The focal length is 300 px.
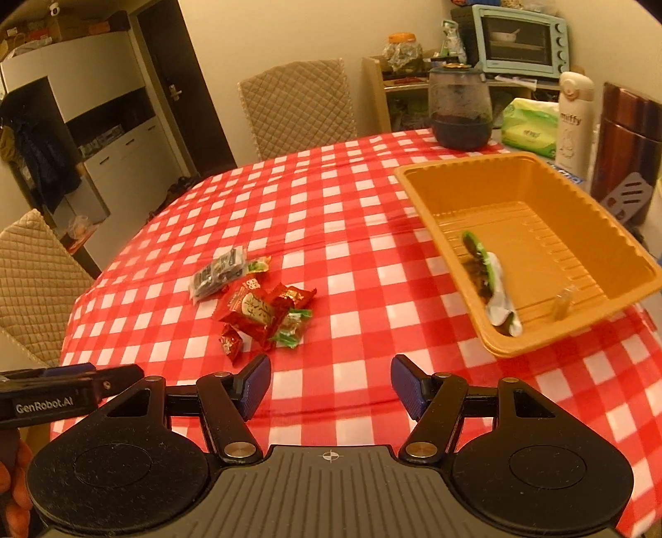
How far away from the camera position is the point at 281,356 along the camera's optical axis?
0.925 feet

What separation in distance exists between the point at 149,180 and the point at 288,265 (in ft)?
8.88

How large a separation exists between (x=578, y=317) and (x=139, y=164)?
2.96m

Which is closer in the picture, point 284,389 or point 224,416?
point 224,416

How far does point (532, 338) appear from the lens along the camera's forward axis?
0.543ft

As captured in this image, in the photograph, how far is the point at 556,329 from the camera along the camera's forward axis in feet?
0.54

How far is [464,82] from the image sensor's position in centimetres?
42.3

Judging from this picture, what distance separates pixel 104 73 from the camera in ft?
5.29

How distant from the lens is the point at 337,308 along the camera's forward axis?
0.31m

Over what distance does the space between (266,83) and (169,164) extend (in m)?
2.20

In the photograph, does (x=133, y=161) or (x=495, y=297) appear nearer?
(x=495, y=297)

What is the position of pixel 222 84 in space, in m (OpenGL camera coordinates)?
(-0.506, 0.947, -1.167)

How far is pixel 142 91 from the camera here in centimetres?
218.2

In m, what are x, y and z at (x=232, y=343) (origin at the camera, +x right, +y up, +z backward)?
(-0.094, -0.055, -0.285)

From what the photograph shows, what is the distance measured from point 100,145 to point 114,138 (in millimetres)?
177

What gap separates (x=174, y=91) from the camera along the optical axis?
2.39 m

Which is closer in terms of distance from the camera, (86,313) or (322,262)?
(322,262)

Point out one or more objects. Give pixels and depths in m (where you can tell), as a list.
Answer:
- toaster oven [519, 42]
- tissue pack [530, 128]: 0.455 m
- clear dark packet [218, 273]
- white flask [573, 120]
- dark lidded jar [459, 110]: 0.453 m
- green-and-white snack packet [490, 282]: 0.250 m
